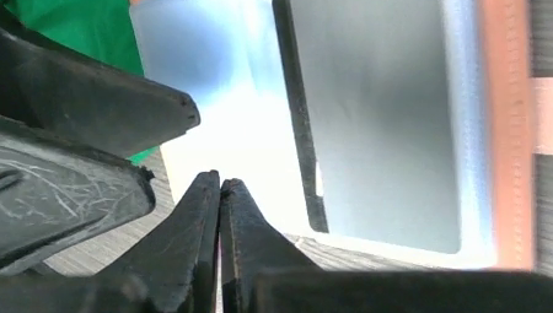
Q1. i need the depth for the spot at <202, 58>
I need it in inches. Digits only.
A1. 7.9

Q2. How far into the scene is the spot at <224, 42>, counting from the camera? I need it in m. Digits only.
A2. 0.191

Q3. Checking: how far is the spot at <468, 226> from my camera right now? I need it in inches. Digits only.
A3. 6.6

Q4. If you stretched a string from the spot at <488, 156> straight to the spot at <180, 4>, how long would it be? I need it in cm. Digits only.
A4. 11.9

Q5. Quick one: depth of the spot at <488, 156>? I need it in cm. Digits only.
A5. 15.6

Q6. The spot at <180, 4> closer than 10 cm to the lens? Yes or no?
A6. no

